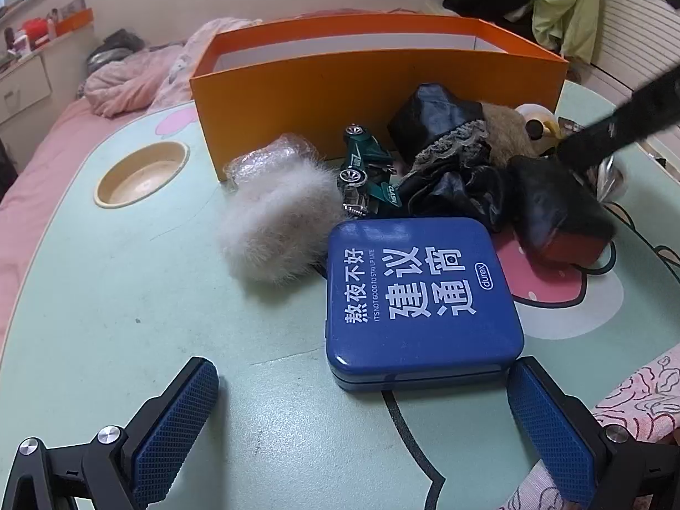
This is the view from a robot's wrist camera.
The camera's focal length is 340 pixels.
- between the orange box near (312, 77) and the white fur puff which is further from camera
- I think the orange box.
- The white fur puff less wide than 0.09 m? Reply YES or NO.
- YES
